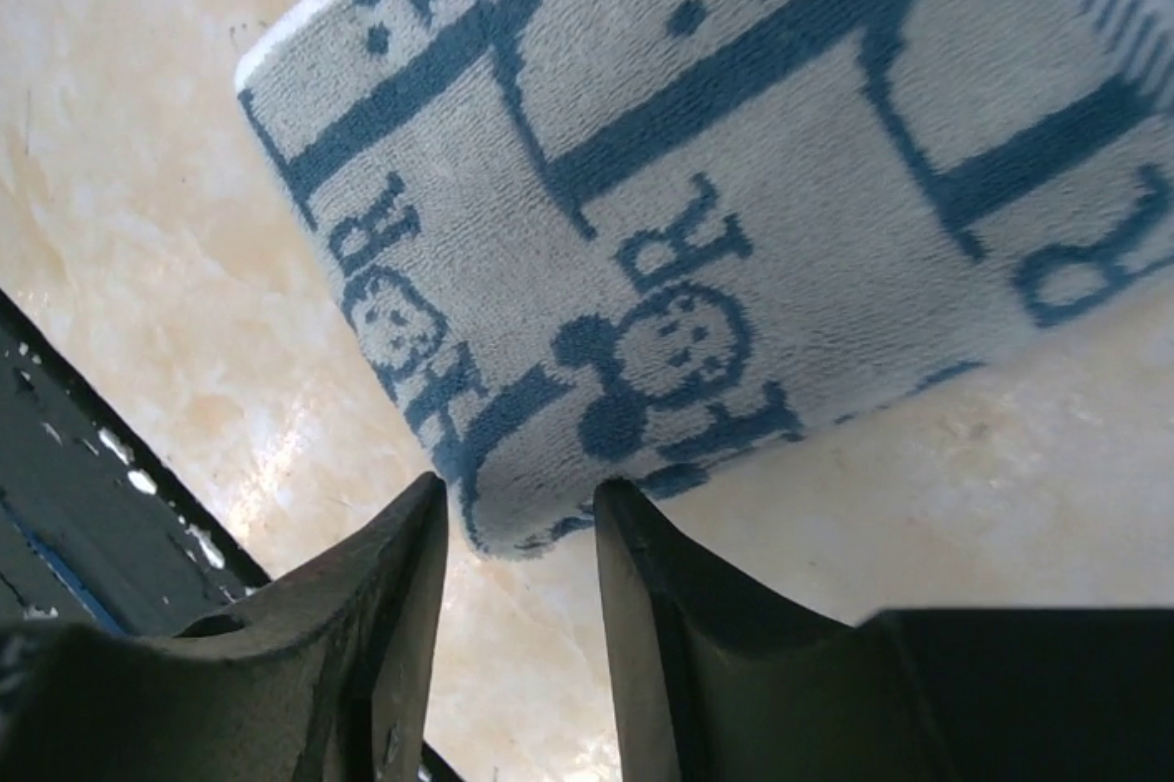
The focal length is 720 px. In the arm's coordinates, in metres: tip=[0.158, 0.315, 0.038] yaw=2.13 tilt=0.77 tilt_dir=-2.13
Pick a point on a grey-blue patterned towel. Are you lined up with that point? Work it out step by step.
Grey-blue patterned towel: at (696, 210)
Going straight down, the gripper lands at: (538, 476)
Gap right in the picture ≈ 0.031 m
Gap up in the picture ≈ 0.056 m
Picture right, in the arm's axes = (cos(yaw), sin(yaw)) = (cos(2.13), sin(2.13)) = (-0.531, 0.848)
Picture up, in the arm's axes = (-sin(yaw), cos(yaw)) = (-0.848, -0.531)
Move = gap right × picture right + gap up × picture up = 0.031 × (-0.531, 0.848) + 0.056 × (-0.848, -0.531) = (-0.064, -0.003) m
Target = tip + move = (0.158, 0.315) + (-0.064, -0.003) = (0.094, 0.312) m
Distance to move = √((-0.064)² + (-0.003)²) = 0.064 m
Lined up (within 0.02 m)? 0.064 ≥ 0.02, so no
